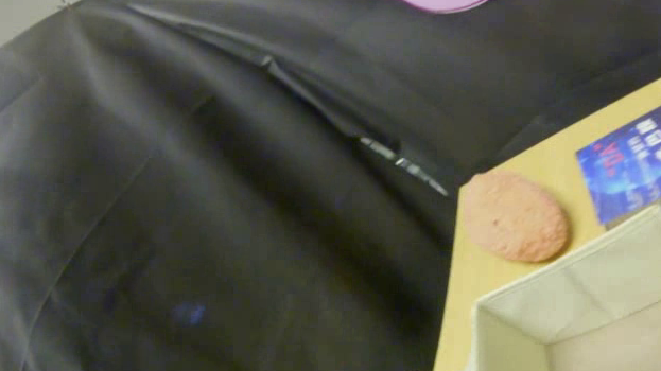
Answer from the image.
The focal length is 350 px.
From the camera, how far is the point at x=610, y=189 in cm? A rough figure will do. Close to 35 centimetres.
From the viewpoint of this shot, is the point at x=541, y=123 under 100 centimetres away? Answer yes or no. yes
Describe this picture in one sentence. A rough, pinkish-orange oval object sits on a light yellow surface beside a blue printed item and an open whitish box, with black sheeting filling most of the view.
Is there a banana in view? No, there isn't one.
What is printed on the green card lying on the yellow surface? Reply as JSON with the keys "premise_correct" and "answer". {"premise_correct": false, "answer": "The printed item on the yellow surface is mainly blue, not green; it has some white and red markings."}
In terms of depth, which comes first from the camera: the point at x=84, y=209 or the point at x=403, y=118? That's the point at x=84, y=209.
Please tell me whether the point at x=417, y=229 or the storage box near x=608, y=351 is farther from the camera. That's the point at x=417, y=229.
